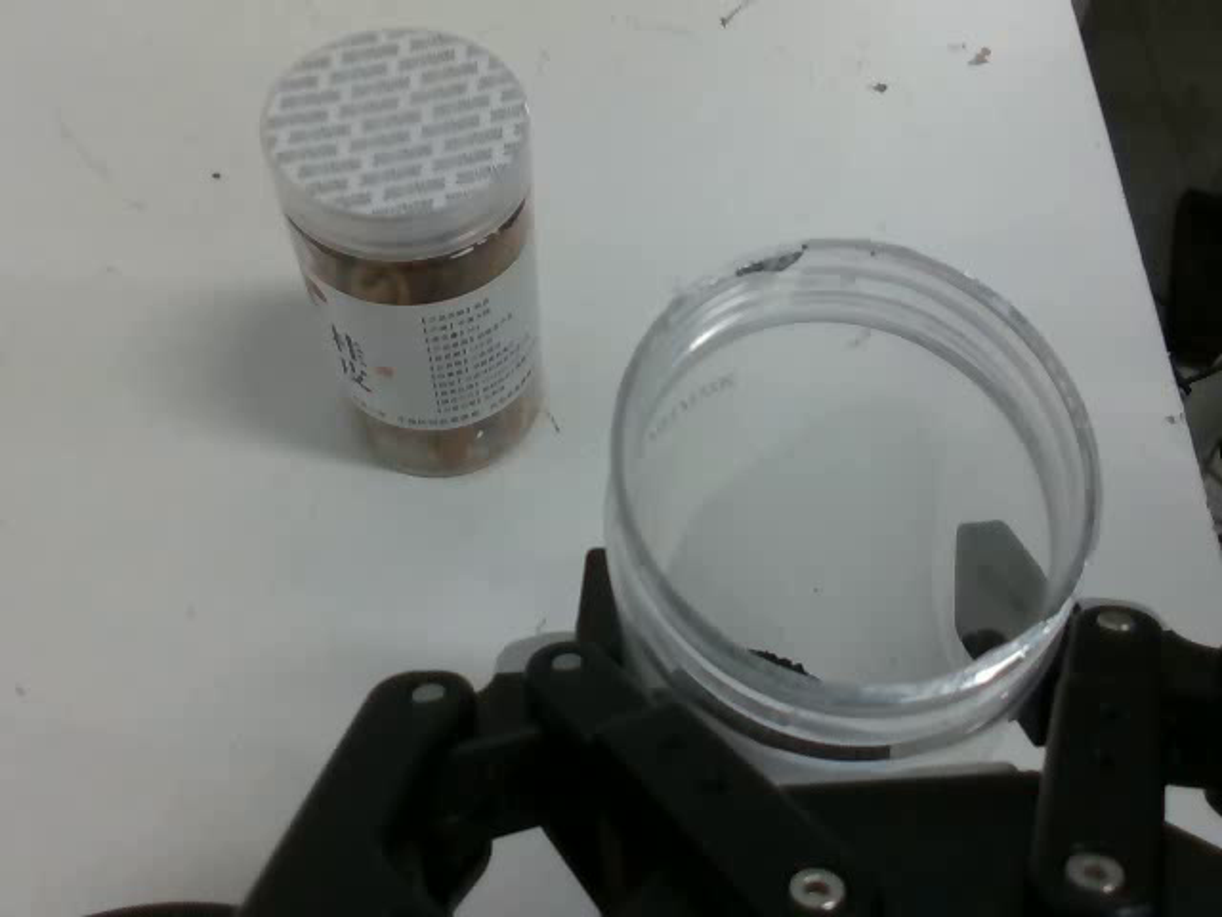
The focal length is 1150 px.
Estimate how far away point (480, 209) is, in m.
0.27
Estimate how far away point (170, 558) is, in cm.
34.5
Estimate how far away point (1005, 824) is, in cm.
11.1
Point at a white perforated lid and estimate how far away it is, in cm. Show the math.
Location: (396, 128)
Edge pixels: (264, 150), (528, 139)
Apparent size = sqrt((528 - 264)**2 + (150 - 139)**2) = 264 px
Physical size ~ 6.1 cm
Distance from the camera = focal length * physical size / apparent size = 1150 * 6.1 / 264 = 26.6 cm
